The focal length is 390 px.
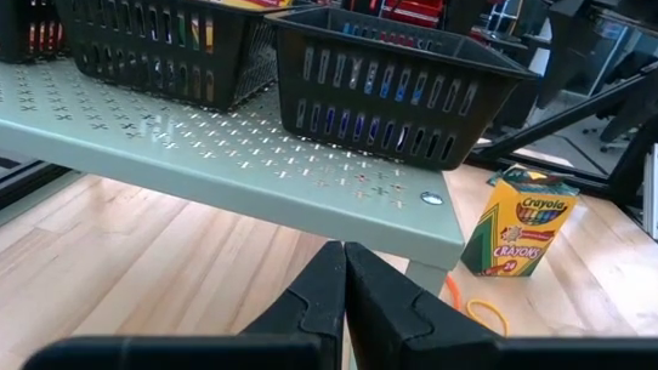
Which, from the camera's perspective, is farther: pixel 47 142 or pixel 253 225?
pixel 253 225

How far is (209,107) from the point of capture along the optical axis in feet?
0.666

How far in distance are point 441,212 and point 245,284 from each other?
203 mm

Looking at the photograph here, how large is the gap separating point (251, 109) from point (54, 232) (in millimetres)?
225

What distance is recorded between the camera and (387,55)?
0.161m

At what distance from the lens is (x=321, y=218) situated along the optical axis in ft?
0.474

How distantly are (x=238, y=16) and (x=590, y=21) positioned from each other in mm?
303

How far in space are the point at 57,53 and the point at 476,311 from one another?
1.197 ft

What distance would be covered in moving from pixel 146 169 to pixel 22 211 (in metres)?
0.270

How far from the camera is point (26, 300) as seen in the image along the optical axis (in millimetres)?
250

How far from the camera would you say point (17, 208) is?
328mm

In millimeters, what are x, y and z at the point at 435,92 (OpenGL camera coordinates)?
(44, 38, -167)

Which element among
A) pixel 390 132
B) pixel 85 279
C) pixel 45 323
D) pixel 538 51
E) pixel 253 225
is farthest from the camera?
pixel 538 51

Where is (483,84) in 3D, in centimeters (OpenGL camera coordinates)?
(6.2, 4.0, -16.2)

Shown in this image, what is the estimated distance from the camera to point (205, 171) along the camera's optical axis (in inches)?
5.74

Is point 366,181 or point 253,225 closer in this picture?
point 366,181

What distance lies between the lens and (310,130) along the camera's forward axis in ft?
0.621

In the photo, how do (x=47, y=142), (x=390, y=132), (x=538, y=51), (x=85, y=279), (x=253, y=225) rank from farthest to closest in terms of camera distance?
(x=538, y=51) → (x=253, y=225) → (x=85, y=279) → (x=390, y=132) → (x=47, y=142)

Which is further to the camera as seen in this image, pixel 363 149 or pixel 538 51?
pixel 538 51

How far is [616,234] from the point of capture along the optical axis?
21.59 inches

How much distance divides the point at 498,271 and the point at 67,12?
400mm

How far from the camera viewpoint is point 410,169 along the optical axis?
0.190 meters

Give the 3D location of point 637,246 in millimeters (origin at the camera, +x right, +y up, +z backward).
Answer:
(405, -82, -531)
